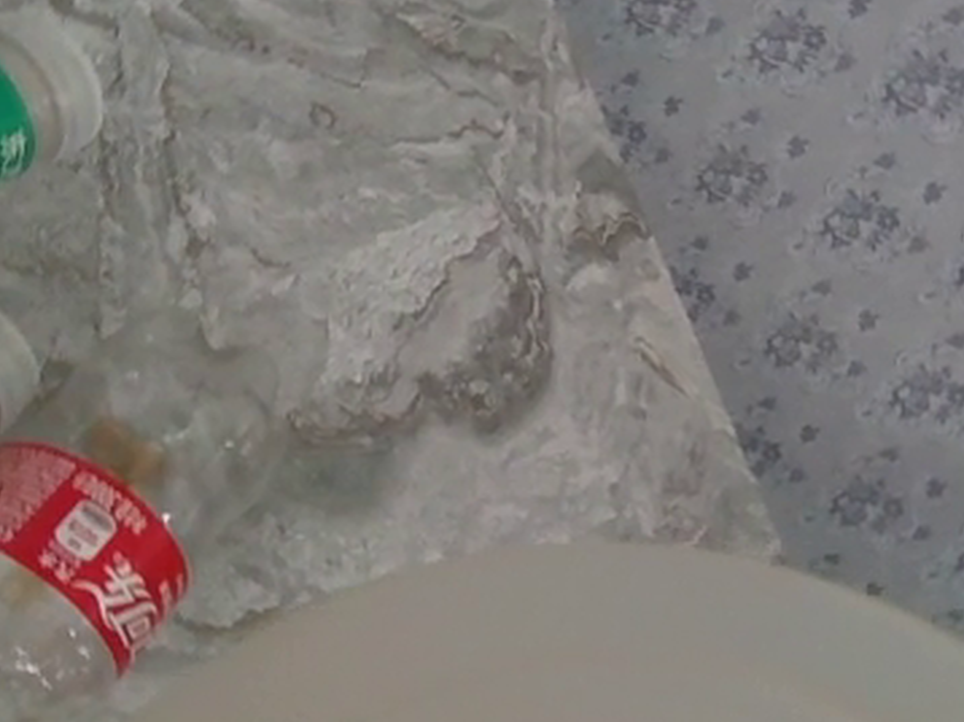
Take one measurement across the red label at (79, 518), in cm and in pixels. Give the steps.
Real size ≈ 3.0 cm
Opposite edges: (39, 577), (109, 475)
Size in the image = √((109 - 39)² + (577 - 475)²) = 124 px
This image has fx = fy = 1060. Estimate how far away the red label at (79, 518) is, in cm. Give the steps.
Depth = focal length · real size / size in the image = 1060 · 3.0 / 124 = 25.6 cm
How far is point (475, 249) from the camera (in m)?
0.497
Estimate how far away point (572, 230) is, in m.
0.566
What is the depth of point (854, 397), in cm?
67.4
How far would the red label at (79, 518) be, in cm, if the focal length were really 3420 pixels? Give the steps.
Depth = focal length · real size / size in the image = 3420 · 3.0 / 124 = 82.7 cm
